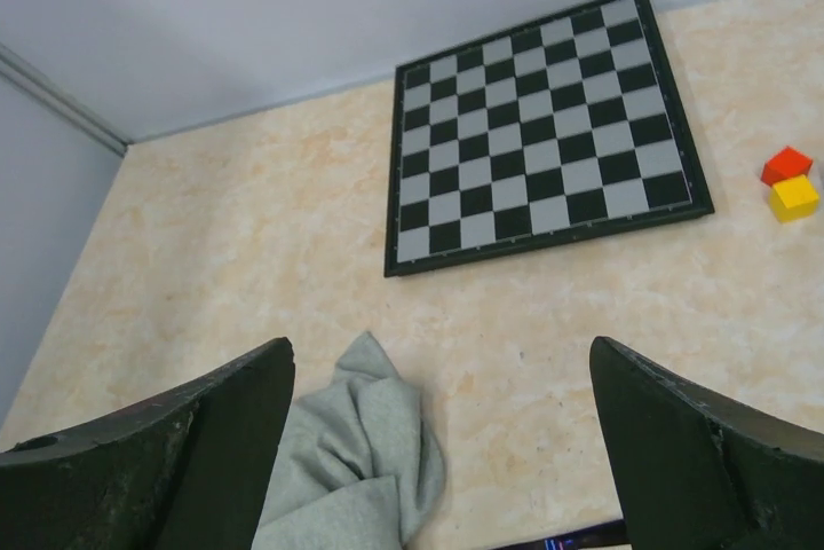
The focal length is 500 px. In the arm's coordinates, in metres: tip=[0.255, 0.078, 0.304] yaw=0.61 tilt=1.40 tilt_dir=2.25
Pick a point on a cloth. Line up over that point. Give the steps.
Cloth: pixel (358, 470)
Where the gripper would land: (583, 477)
Error right in the picture ~ -0.184 m
Error up in the picture ~ 0.012 m
Picture right, in the arm's axes = (cos(yaw), sin(yaw)) = (cos(0.61), sin(0.61)) = (0.820, 0.573)
Picture up, in the arm's axes = (-sin(yaw), cos(yaw)) = (-0.573, 0.820)
Move = error right * picture right + error up * picture up = -0.184 * (0.820, 0.573) + 0.012 * (-0.573, 0.820) = (-0.158, -0.096) m
New position = tip + move = (0.255, 0.078) + (-0.158, -0.096) = (0.097, -0.018) m
Distance to move = sqrt((-0.158)**2 + (-0.096)**2) = 0.185 m
Lined up before moving (within 0.02 m)? 0.185 >= 0.02, so no
